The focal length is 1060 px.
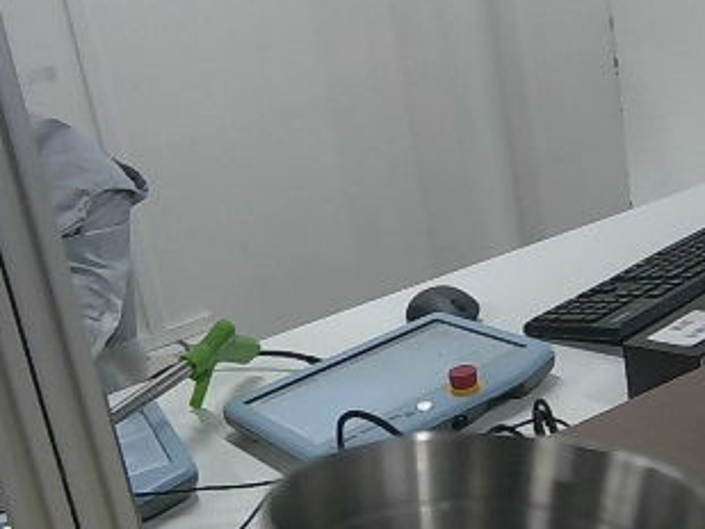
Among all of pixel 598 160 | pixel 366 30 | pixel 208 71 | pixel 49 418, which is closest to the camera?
pixel 49 418

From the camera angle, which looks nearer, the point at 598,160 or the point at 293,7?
the point at 598,160

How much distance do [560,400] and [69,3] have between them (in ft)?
5.864

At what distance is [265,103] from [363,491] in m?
2.535

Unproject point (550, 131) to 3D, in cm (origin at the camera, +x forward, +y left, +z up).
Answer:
(256.0, -47.9, 32.1)

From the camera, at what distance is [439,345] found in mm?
1172

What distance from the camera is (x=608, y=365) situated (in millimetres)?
1084

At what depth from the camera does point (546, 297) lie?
1318 mm

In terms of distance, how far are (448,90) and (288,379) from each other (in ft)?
5.635

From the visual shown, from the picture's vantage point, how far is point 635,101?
94.04 inches

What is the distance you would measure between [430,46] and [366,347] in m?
1.711

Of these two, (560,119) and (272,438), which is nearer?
(272,438)

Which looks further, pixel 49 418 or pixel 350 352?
pixel 350 352

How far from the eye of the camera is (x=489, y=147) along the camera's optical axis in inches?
106.12

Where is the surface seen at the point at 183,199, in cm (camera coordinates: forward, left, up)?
(263.8, 41.6, 16.0)

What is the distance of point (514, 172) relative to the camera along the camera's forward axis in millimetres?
2718

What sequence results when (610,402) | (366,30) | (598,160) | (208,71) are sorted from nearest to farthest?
(610,402)
(598,160)
(208,71)
(366,30)

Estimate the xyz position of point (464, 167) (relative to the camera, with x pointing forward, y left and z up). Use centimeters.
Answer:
(275.6, -29.0, 25.1)

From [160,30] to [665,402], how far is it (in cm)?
202.6

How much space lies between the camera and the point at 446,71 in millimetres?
2731

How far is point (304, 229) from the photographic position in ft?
9.221

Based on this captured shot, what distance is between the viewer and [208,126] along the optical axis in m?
2.642

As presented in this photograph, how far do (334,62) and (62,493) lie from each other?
2.325 m
